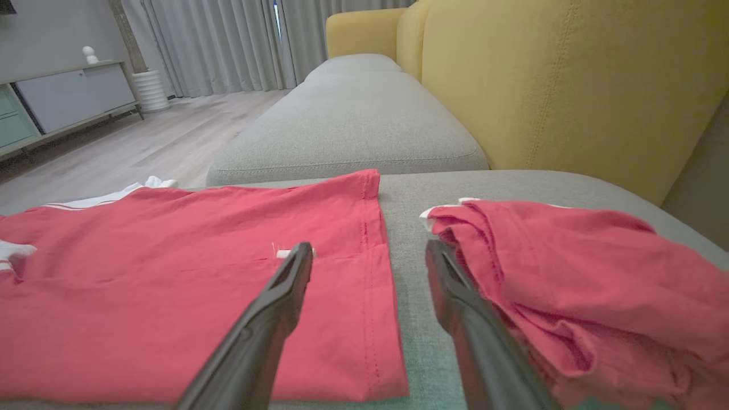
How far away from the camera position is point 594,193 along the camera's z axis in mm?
302

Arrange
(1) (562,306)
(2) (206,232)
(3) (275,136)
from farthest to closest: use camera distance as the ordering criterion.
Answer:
(3) (275,136) > (2) (206,232) > (1) (562,306)

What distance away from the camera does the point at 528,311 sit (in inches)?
4.87

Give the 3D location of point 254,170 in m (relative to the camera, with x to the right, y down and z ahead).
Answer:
(-0.198, -0.103, 0.504)

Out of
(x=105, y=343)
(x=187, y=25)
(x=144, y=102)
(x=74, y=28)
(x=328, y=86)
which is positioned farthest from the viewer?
(x=187, y=25)

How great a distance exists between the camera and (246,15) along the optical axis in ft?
9.64

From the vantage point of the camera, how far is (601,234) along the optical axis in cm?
17.4

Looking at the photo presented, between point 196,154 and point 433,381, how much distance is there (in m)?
1.83

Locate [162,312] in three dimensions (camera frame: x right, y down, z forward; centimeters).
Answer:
(-12.5, 5.2, 17.0)

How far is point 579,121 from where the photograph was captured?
16.27 inches

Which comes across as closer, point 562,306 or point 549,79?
point 562,306

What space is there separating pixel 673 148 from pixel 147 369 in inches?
28.02

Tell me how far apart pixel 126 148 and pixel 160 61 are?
2.09m

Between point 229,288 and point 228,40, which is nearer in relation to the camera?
point 229,288

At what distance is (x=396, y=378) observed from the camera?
0.413 ft

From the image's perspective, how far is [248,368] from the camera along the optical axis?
0.197ft

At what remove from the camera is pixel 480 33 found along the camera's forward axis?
0.60 metres

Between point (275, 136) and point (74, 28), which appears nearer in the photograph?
point (275, 136)

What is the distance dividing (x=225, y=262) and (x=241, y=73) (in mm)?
3809

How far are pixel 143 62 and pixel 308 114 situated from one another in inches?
123.89

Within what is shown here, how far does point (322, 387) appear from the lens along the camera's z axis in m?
0.13

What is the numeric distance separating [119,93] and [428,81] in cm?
260.2

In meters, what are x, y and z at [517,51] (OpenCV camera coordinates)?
(0.252, -0.292, 0.455)
